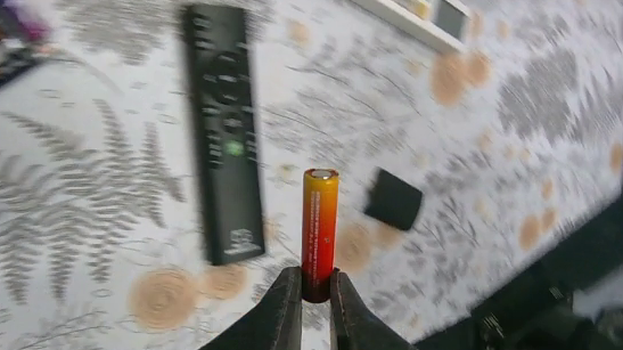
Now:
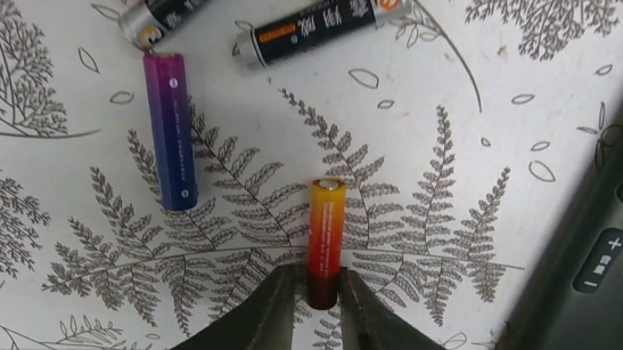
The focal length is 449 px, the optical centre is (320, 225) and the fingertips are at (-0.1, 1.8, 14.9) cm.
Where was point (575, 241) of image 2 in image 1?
[200, 146]
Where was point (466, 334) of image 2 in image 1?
[180, 228]
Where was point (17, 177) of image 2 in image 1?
out of view
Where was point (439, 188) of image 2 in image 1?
[118, 143]
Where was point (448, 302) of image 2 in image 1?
[161, 211]
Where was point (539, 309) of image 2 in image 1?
[206, 191]
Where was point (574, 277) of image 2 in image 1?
[207, 163]
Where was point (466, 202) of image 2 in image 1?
[138, 146]
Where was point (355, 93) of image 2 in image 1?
[47, 102]
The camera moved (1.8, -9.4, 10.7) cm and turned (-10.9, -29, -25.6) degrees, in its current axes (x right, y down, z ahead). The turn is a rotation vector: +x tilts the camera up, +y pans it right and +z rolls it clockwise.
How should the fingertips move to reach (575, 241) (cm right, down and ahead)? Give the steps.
Same point in image 1: (200, 146)
Lens distortion: small
With the camera's turn undone = (200, 146) rotated by (10.9, 29, 25.6) degrees = (496, 57)
Shift in y = 57 - 241 = -184 px
Pixels from centre = 57 - 225 = -168 px
Depth = (focal length * move down - pixels from centre * move ahead) / shift = (449 * (-9.4) - (-168) * 10.7) / (-184) = (-4220.6 - (-1797.6)) / (-184) = -2423 / (-184) = 13.2 cm
Right of the camera = (x - centre x) * depth / focal length = (575 - 320) * 13.2 / 449 = 7.5 cm
Down from the camera = (y - centre y) * depth / focal length = (241 - 225) * 13.2 / 449 = 0.5 cm
From the fingertips = (right, down, depth) - fingertips = (7.5, 0.5, 13.2) - (-0.1, 1.8, 14.9) = (7.6, -1.3, -1.7) cm
Would the fingertips close on that exact spot? no
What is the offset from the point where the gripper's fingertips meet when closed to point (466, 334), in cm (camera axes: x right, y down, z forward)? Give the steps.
Same point in image 1: (180, 228)
Lens distortion: small
With the camera's turn undone = (180, 228) rotated by (10.9, 29, 25.6) degrees = (438, 133)
Shift in y = 133 - 334 = -201 px
Pixels from centre = 133 - 225 = -92 px
Depth = (focal length * move down - pixels from centre * move ahead) / shift = (449 * (-9.4) - (-92) * 10.7) / (-201) = (-4220.6 - (-984.4)) / (-201) = -3236.2 / (-201) = 16.1 cm
Right of the camera = (x - centre x) * depth / focal length = (466 - 320) * 16.1 / 449 = 5.2 cm
Down from the camera = (y - centre y) * depth / focal length = (334 - 225) * 16.1 / 449 = 3.9 cm
From the fingertips = (right, down, depth) - fingertips = (5.2, 3.9, 16.1) - (-0.1, 1.8, 14.9) = (5.3, 2.1, 1.2) cm
Would the fingertips close on that exact spot? no
